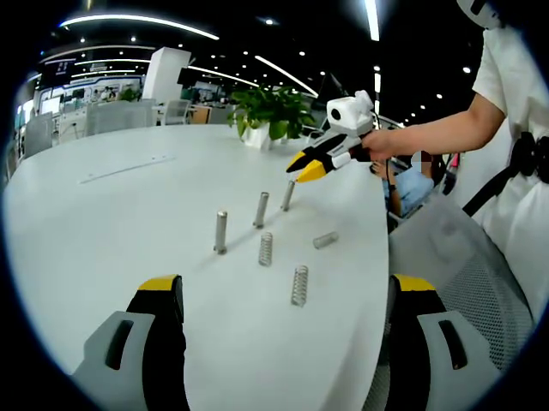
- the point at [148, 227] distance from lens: 0.202m
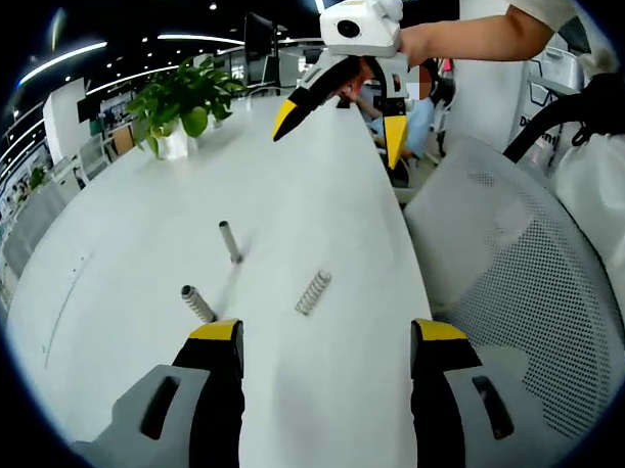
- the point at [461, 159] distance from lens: 0.221m
